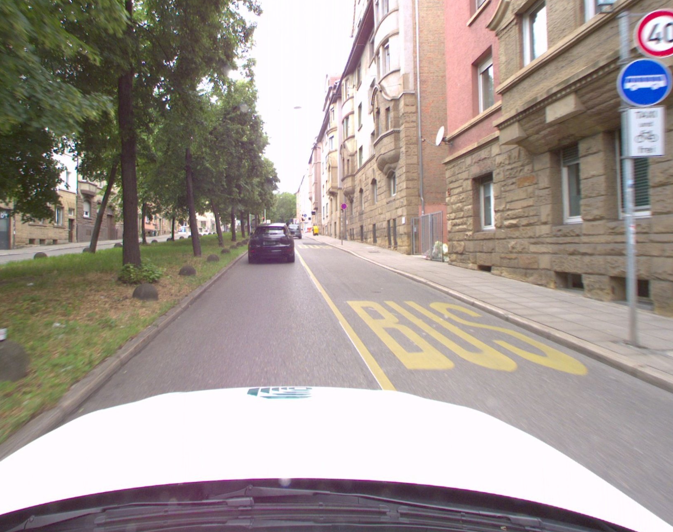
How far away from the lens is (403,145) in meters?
20.6

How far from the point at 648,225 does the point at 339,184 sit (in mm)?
35928

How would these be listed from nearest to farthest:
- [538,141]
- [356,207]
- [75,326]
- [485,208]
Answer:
[75,326] → [538,141] → [485,208] → [356,207]

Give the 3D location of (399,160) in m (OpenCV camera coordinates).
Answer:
(3.12, -5.43, 21.13)

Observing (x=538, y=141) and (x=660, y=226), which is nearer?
(x=660, y=226)

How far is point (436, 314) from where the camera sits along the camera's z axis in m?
7.66

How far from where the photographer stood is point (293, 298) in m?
8.78

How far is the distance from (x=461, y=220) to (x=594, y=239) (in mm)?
5741

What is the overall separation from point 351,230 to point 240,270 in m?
22.0

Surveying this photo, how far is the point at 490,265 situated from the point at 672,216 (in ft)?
21.0

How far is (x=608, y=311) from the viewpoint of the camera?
7766mm

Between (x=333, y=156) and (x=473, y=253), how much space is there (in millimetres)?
31816

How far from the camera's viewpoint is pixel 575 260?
375 inches

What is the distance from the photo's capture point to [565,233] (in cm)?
980

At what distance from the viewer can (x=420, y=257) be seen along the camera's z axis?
18.2m

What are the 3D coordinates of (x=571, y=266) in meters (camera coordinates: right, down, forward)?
(5.01, -0.04, 9.68)

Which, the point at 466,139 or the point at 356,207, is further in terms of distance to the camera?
the point at 356,207

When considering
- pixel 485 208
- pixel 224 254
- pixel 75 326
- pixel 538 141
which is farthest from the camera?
pixel 224 254

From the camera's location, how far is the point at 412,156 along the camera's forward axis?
2029 centimetres

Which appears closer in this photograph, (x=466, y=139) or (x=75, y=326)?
(x=75, y=326)

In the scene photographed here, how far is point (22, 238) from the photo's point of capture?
25560mm

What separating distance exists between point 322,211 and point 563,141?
162 feet

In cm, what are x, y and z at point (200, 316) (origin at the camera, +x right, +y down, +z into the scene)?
(-250, 91, 701)
